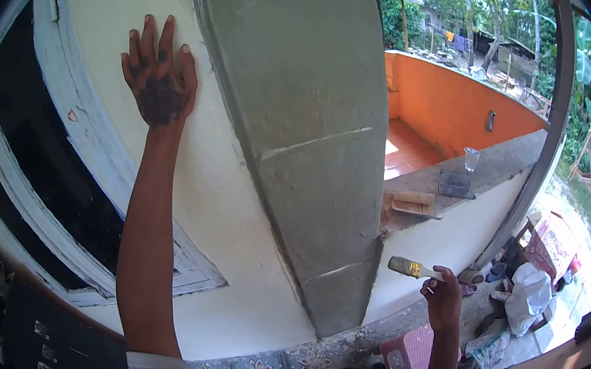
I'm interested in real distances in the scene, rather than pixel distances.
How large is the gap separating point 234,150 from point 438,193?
2.227ft

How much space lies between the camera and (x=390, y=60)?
113.95 inches

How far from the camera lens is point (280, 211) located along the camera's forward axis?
465mm

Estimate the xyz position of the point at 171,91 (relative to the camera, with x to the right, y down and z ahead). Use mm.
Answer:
(-167, -127, 251)

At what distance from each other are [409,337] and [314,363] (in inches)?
28.04

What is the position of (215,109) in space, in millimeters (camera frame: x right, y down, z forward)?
(-127, -120, 328)

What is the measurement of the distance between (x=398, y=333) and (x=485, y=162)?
123.6cm

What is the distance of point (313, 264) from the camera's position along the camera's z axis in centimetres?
62.5

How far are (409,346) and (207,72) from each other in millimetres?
1259

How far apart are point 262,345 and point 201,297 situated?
842 millimetres

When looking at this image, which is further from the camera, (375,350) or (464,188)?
(375,350)

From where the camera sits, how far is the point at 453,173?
680 millimetres

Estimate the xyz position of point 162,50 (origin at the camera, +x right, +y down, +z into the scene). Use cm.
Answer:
(-17.7, -18.3, 22.2)

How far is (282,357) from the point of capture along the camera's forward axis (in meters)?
1.214

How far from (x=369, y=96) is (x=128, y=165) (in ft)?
1.497

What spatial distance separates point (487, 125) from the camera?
167.0 cm

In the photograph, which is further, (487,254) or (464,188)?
(487,254)

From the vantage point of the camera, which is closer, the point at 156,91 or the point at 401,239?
the point at 156,91

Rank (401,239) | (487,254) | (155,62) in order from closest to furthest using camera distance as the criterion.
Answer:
(155,62)
(401,239)
(487,254)

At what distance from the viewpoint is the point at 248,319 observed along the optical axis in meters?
0.844

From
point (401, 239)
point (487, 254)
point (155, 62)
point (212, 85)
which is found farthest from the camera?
point (487, 254)

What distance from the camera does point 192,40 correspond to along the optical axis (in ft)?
0.831

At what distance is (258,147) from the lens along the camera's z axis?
1.213 ft
